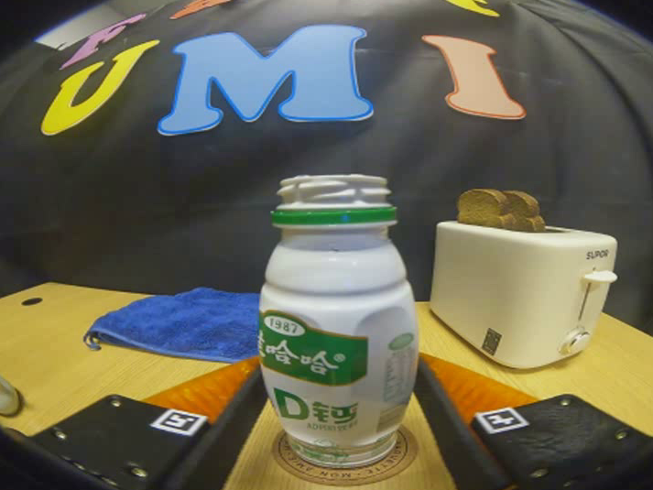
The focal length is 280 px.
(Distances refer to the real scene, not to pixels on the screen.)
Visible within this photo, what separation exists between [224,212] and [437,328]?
0.357 meters

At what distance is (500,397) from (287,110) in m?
0.436

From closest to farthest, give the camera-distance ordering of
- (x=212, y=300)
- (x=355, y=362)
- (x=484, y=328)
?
1. (x=355, y=362)
2. (x=484, y=328)
3. (x=212, y=300)

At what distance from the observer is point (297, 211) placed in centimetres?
8.7

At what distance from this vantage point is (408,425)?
144mm

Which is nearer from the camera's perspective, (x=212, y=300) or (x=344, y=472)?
(x=344, y=472)

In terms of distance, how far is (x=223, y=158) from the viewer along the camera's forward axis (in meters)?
0.382

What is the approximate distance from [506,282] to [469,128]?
0.305 metres

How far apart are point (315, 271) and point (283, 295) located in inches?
0.57

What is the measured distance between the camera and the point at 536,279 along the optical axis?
18.3cm

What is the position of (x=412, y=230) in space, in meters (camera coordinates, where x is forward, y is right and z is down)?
(0.412, 0.132, -0.027)

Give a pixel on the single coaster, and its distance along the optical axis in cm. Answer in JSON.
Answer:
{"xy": [344, 467], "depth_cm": 9.7}

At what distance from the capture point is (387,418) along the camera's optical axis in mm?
95

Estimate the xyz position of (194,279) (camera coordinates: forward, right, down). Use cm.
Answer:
(43.0, -22.4, 6.3)

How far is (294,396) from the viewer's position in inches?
3.50

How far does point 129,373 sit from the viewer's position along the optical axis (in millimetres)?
189

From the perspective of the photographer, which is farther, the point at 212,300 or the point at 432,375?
the point at 212,300

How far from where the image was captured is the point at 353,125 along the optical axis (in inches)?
14.65
